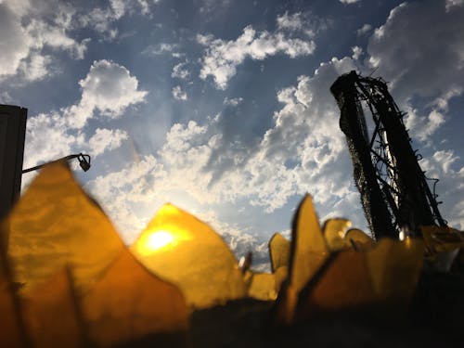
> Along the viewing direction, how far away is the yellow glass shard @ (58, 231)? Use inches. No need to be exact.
7 inches
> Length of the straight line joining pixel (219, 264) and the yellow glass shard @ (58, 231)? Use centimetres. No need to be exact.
6 centimetres
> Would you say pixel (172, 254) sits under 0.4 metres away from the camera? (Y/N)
Y
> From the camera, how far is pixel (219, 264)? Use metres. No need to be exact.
0.19 metres
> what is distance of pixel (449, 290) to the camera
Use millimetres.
173 millimetres
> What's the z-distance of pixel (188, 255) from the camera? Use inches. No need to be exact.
8 inches
